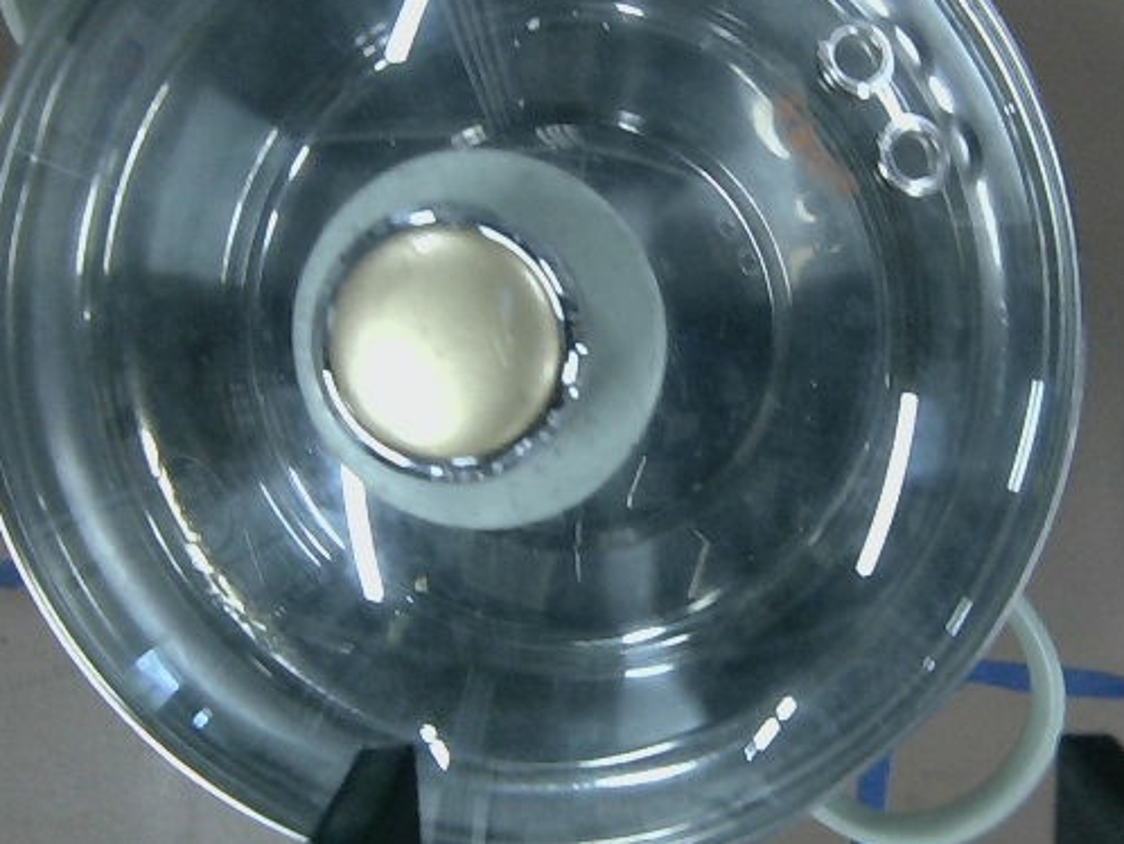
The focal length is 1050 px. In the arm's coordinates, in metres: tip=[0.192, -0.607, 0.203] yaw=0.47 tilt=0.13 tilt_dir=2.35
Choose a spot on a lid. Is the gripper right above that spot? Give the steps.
Lid: at (520, 317)
Spot straight below the gripper: (713, 555)
Error right in the picture: about -0.031 m
Error up in the picture: about 0.069 m
Picture right, in the arm's axes = (cos(yaw), sin(yaw)) = (cos(0.47), sin(0.47)) = (0.892, 0.453)
Picture up, in the arm's axes = (-sin(yaw), cos(yaw)) = (-0.453, 0.892)
Move = error right * picture right + error up * picture up = -0.031 * (0.892, 0.453) + 0.069 * (-0.453, 0.892) = (-0.059, 0.048) m
Target = tip + move = (0.192, -0.607) + (-0.059, 0.048) = (0.133, -0.559) m
Distance to move = sqrt((-0.059)^2 + 0.048^2) = 0.076 m
Lined up (within 0.02 m)? 0.076 >= 0.02, so no
